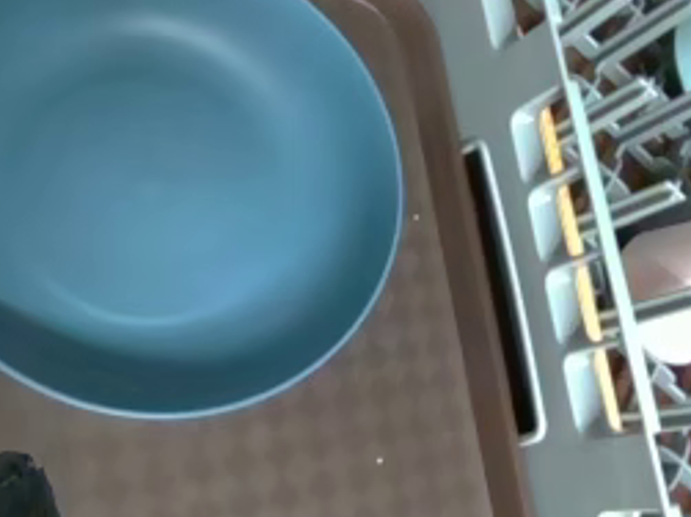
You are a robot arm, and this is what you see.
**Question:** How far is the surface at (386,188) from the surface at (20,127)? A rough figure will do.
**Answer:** Estimated: 0.16 metres.

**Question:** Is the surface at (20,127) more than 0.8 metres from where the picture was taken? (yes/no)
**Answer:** no

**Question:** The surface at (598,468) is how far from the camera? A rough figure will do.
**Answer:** 0.40 metres, roughly.

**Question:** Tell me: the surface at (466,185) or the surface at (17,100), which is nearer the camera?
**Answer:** The surface at (17,100), I think.

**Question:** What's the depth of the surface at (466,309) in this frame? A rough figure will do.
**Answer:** Around 0.45 metres.

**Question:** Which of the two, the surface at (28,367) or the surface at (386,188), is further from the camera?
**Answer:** The surface at (386,188) lies farther out.

